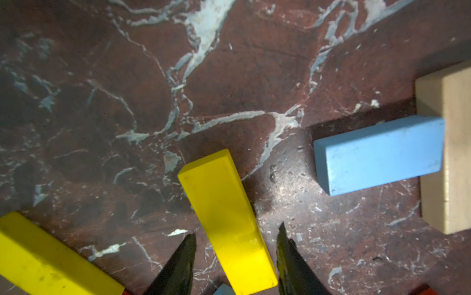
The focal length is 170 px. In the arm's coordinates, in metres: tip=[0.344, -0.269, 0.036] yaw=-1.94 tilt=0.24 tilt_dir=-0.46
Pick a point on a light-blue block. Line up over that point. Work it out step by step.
Light-blue block: at (395, 151)
Where the gripper would land: (235, 234)
Gap right in the image ≈ 0.084 m
Gap up in the image ≈ 0.049 m
Image right, in the arm's axes = (cos(yaw), sin(yaw)) = (cos(-1.94), sin(-1.94)) = (-0.361, -0.933)
Image up, in the arm's axes = (-sin(yaw), cos(yaw)) = (0.933, -0.361)
Move = gap right * image right + gap up * image up = 0.084 * (-0.361, -0.933) + 0.049 * (0.933, -0.361) = (0.015, -0.096) m
Target = tip + move = (0.344, -0.269) + (0.015, -0.096) = (0.359, -0.365) m
Length of the move = sqrt(0.015^2 + (-0.096)^2) = 0.097 m
Lined up to begin with (within 0.02 m)? 0.097 >= 0.02, so no
